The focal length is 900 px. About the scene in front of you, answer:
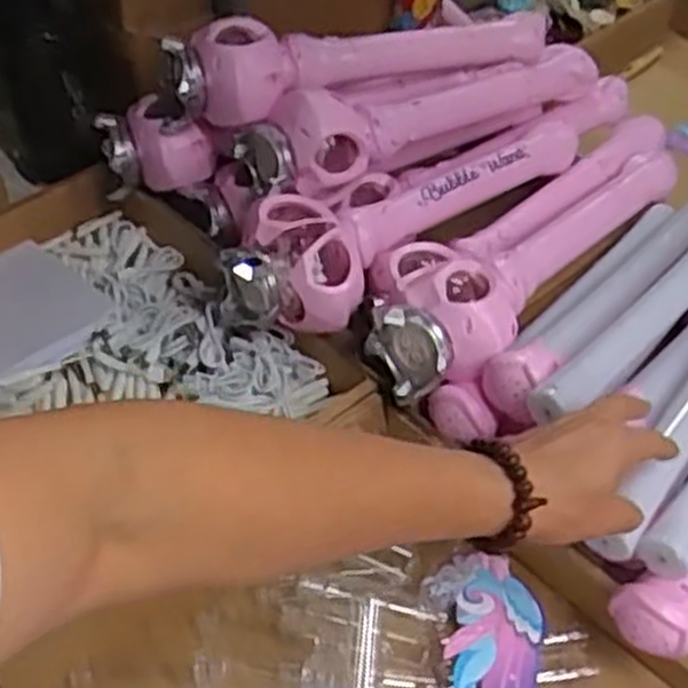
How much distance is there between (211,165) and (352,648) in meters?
0.480

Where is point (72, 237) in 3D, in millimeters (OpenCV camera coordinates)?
(-263, -102, 881)

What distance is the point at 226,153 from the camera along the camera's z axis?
2.860 feet

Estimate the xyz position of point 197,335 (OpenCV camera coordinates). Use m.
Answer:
(-0.123, -0.006, 0.756)

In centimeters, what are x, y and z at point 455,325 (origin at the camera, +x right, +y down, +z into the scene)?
(8.0, -1.2, 65.1)

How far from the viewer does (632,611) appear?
540mm

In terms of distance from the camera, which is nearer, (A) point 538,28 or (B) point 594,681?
(B) point 594,681

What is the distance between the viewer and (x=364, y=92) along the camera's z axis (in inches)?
34.67

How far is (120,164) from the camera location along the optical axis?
0.827 meters

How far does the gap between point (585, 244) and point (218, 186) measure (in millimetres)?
335

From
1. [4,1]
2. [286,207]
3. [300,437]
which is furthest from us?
[4,1]

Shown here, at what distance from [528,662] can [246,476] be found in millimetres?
318

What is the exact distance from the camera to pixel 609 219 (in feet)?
2.671

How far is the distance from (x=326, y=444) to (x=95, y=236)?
1.896ft

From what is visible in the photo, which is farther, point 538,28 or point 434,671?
point 538,28

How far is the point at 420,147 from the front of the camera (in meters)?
0.889

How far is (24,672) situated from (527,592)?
350 mm

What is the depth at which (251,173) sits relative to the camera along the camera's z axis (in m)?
0.807

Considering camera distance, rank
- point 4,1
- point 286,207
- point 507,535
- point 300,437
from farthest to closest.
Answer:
1. point 4,1
2. point 286,207
3. point 507,535
4. point 300,437

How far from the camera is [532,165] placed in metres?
0.853

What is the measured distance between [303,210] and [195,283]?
15.9cm

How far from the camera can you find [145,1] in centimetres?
89.8

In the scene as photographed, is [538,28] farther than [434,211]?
Yes
